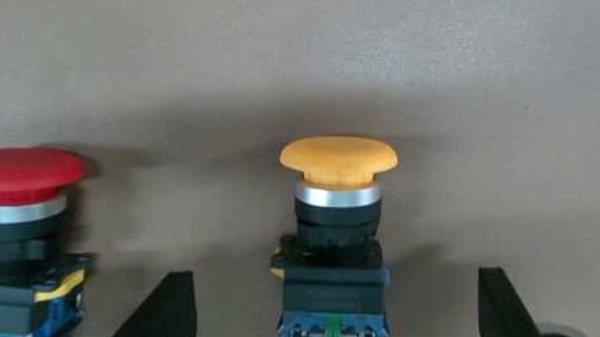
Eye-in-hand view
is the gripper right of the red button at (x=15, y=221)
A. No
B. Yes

B. Yes

